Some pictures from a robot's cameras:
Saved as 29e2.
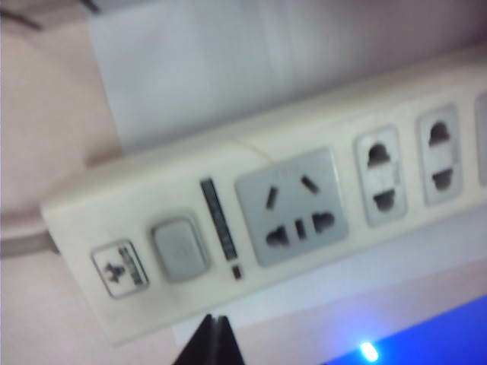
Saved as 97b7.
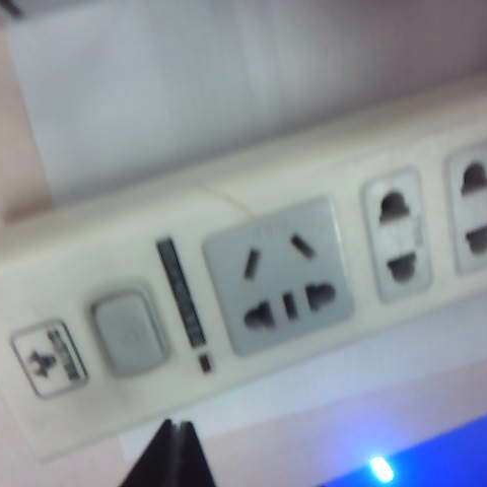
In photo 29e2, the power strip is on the left.
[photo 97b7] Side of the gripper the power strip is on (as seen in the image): left
